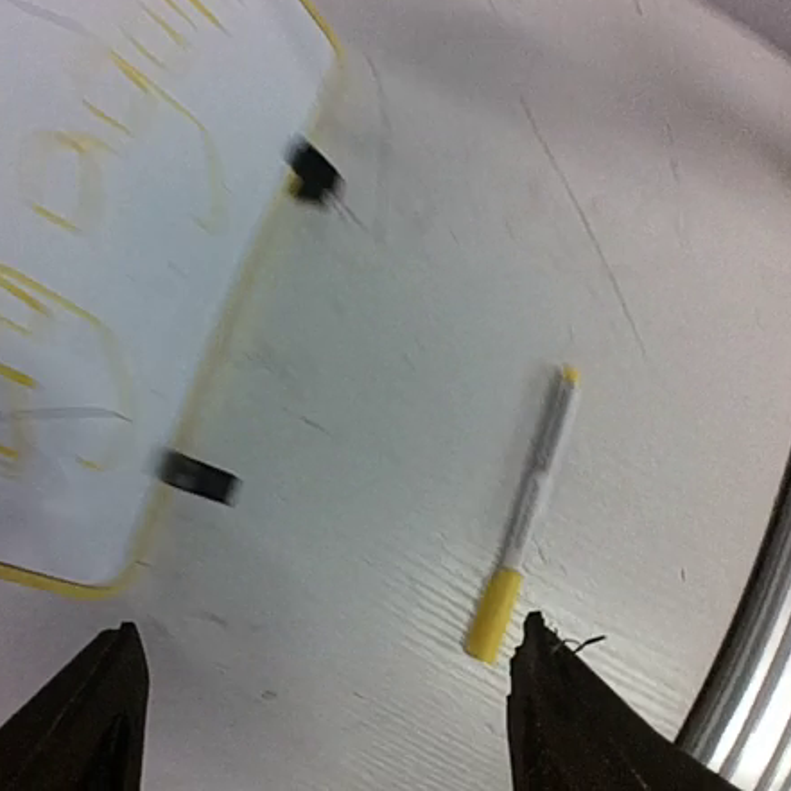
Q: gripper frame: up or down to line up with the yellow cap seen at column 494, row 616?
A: In gripper coordinates, pointing straight at the yellow cap seen at column 494, row 616 requires the gripper to move down.
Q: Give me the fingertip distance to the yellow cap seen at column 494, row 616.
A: The distance from the fingertips to the yellow cap seen at column 494, row 616 is 17.6 cm.
